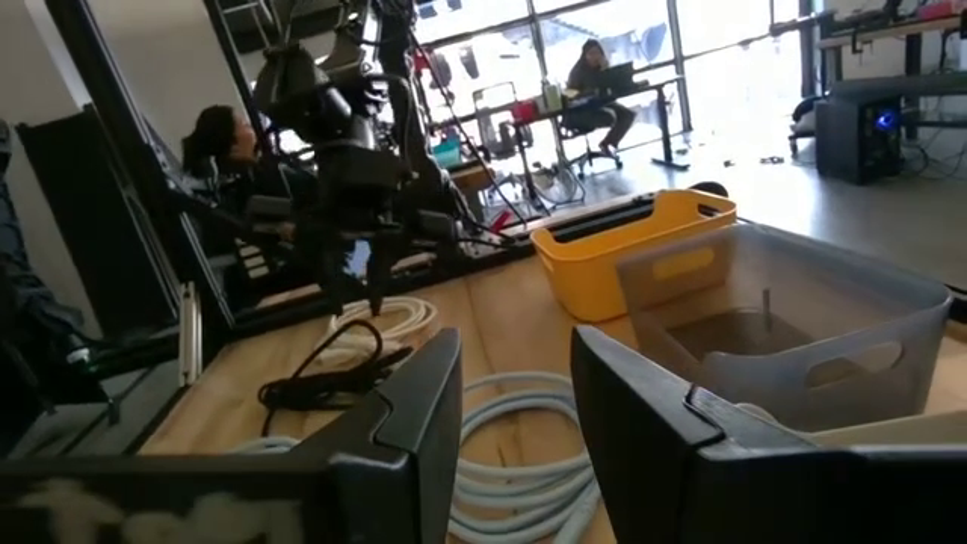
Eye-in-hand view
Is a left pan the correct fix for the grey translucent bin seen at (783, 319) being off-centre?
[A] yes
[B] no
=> B
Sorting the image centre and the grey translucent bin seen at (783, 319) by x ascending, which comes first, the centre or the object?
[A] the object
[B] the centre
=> B
